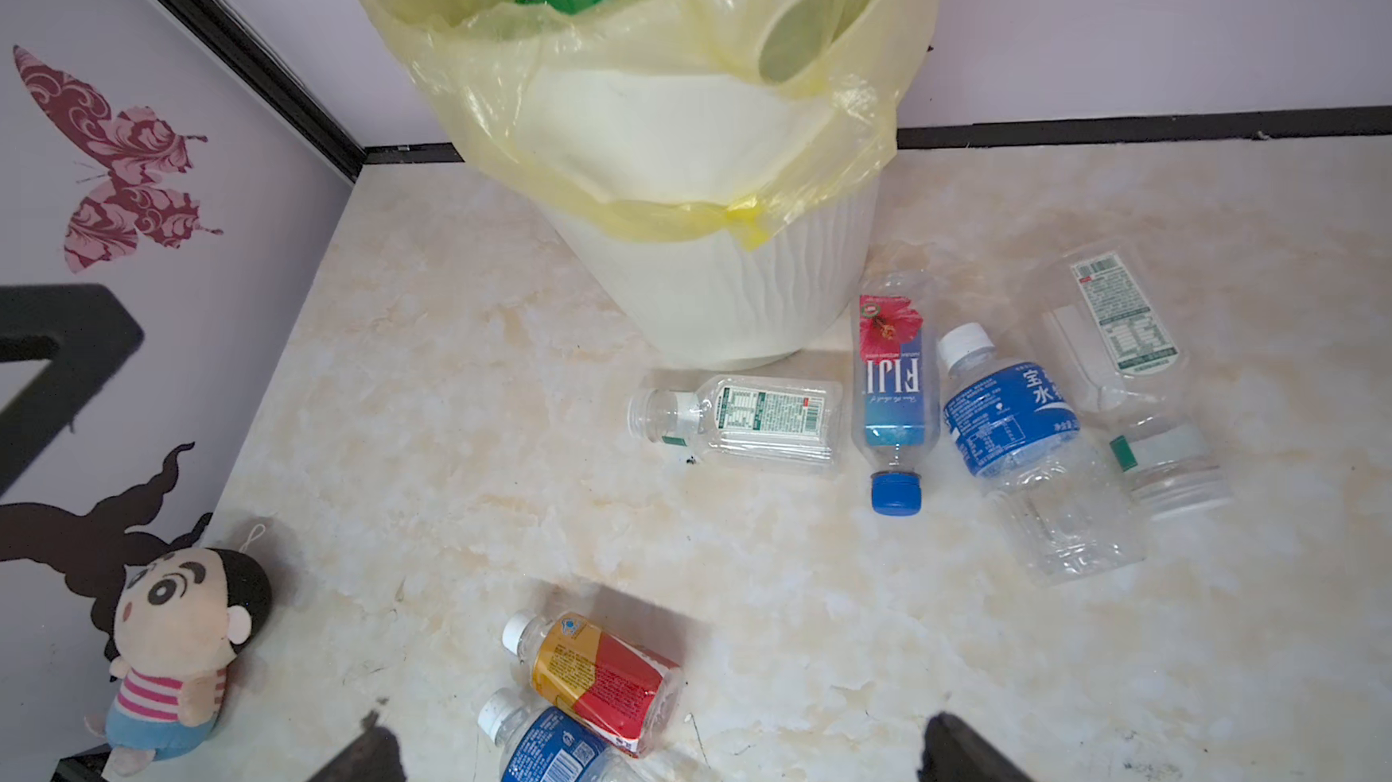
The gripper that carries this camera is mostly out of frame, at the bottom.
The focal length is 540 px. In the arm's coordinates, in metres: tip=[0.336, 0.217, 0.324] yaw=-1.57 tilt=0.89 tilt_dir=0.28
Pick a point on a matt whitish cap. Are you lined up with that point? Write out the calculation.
Matt whitish cap: pixel (966, 338)
Where the gripper would land, going straight down: (799, 690)
Gap right in the picture: about 0.133 m
Gap up in the picture: about 0.205 m
Picture right, in the arm's axes = (cos(yaw), sin(yaw)) = (cos(-1.57), sin(-1.57)) = (0.001, -1.000)
Picture up, in the arm's axes = (-sin(yaw), cos(yaw)) = (1.000, 0.001)
Move = gap right * picture right + gap up * picture up = 0.133 * (0.001, -1.000) + 0.205 * (1.000, 0.001) = (0.205, -0.133) m
Target = tip + move = (0.336, 0.217) + (0.205, -0.133) = (0.541, 0.084) m
Distance to move = sqrt(0.205^2 + (-0.133)^2) = 0.244 m
Lined up (within 0.02 m)? 0.244 >= 0.02, so no
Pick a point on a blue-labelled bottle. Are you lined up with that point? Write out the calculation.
Blue-labelled bottle: pixel (1051, 481)
Where the gripper would land, going straight down: (799, 690)
Gap right in the picture: about 0.158 m
Gap up in the picture: about 0.108 m
Picture right, in the arm's axes = (cos(yaw), sin(yaw)) = (cos(-1.57), sin(-1.57)) = (0.001, -1.000)
Picture up, in the arm's axes = (-sin(yaw), cos(yaw)) = (1.000, 0.001)
Move = gap right * picture right + gap up * picture up = 0.158 * (0.001, -1.000) + 0.108 * (1.000, 0.001) = (0.108, -0.158) m
Target = tip + move = (0.336, 0.217) + (0.108, -0.158) = (0.444, 0.059) m
Distance to move = sqrt(0.108^2 + (-0.158)^2) = 0.191 m
Lined up (within 0.02 m)? 0.191 >= 0.02, so no
